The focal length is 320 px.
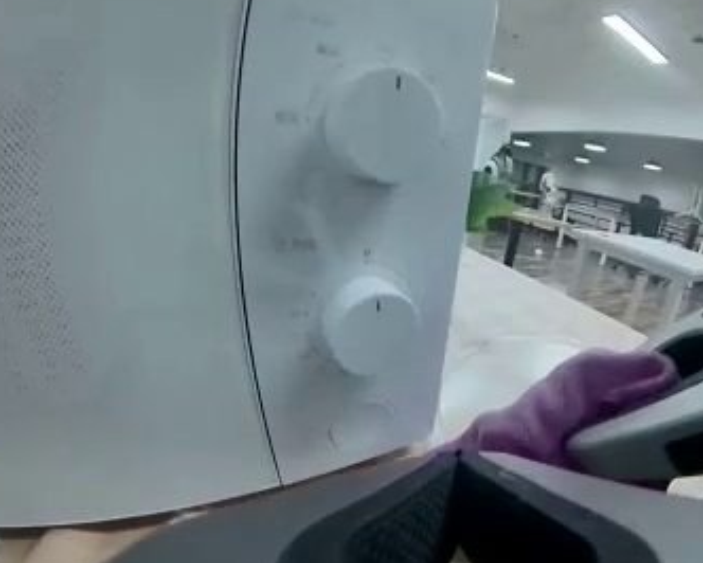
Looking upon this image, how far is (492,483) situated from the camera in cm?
7.8

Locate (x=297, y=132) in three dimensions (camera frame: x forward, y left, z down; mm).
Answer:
(107, 20, -50)

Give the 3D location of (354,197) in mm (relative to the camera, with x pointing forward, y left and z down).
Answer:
(122, -1, -32)

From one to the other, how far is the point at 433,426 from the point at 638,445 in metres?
0.124

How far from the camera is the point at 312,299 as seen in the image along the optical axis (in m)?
0.131

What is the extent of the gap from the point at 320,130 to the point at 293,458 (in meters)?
0.152

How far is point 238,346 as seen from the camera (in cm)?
12.8

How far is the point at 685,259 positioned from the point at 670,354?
4.911ft

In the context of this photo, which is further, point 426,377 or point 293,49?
point 426,377

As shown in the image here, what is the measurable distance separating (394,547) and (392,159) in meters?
0.113

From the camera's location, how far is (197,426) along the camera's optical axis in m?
0.134

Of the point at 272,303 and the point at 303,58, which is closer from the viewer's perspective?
the point at 303,58

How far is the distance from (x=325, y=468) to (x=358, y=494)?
105 mm

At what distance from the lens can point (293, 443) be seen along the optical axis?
0.154 metres

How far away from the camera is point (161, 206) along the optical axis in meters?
0.103

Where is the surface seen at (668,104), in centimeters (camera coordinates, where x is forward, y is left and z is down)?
(259.6, -397.2, -253.0)

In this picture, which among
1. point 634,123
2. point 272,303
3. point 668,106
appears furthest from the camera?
point 634,123

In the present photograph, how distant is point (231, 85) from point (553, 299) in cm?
51.3

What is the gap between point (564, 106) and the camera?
12.931 feet

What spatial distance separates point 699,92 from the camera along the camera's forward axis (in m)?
2.157

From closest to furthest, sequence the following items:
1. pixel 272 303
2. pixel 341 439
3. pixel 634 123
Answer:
pixel 272 303, pixel 341 439, pixel 634 123

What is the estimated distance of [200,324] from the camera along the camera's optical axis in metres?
0.120

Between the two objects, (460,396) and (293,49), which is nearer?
(293,49)
